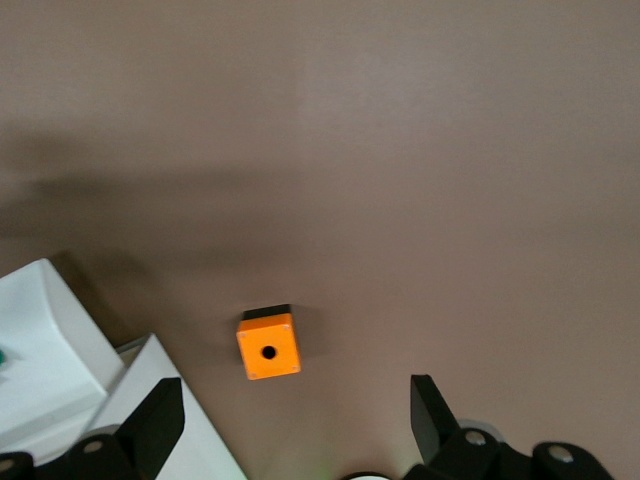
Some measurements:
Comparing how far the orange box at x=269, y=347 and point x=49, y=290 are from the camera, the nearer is point x=49, y=290.
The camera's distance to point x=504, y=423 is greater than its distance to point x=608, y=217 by 10 centimeters.
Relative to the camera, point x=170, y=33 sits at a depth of 47 centimeters.
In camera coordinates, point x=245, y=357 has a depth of 53 centimeters.
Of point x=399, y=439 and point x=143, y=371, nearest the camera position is point x=143, y=371.
